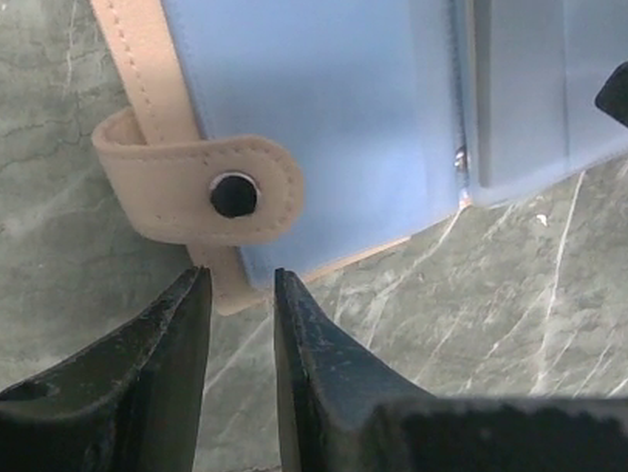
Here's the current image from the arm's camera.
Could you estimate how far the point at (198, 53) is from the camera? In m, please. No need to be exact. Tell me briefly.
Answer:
The camera sees the point at (198, 53) at a depth of 0.12 m.
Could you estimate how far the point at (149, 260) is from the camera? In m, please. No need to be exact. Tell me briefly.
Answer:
The camera sees the point at (149, 260) at a depth of 0.15 m.
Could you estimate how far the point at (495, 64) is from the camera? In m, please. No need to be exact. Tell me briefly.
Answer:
The camera sees the point at (495, 64) at a depth of 0.15 m.
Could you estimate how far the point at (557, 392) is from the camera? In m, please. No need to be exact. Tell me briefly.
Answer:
The camera sees the point at (557, 392) at a depth of 0.25 m.
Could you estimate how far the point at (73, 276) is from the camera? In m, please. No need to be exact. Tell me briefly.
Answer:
The camera sees the point at (73, 276) at a depth of 0.14 m.
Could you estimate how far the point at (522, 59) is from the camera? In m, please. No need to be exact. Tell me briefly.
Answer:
The camera sees the point at (522, 59) at a depth of 0.15 m.
